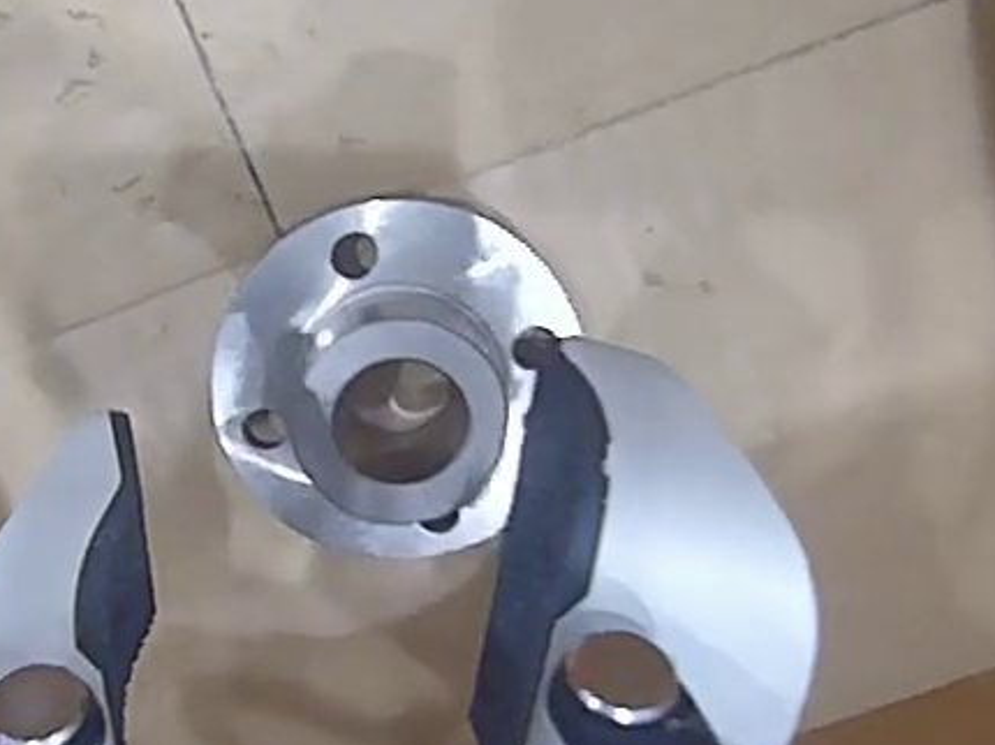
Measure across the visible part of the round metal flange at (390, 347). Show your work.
True span ≈ 5.4 cm
Edge pixels: (318, 539), (446, 202)
Span in pixels = √((446 − 318)² + (539 − 202)²) = 360 px
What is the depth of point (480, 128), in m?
0.158
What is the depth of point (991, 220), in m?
0.159
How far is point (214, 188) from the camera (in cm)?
16.2
